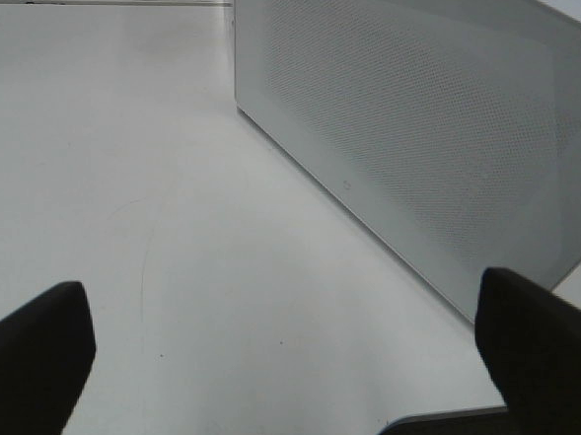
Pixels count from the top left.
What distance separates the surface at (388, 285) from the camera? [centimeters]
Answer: 42.4 cm from the camera.
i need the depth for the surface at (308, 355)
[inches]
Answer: I'd estimate 15.0 in.
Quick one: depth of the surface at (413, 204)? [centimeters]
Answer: 37.7 cm or so.
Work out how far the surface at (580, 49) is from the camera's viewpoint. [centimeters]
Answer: Roughly 22.8 cm from the viewpoint.
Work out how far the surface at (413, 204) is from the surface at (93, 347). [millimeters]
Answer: Roughly 295 mm.
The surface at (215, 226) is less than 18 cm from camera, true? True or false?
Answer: False.
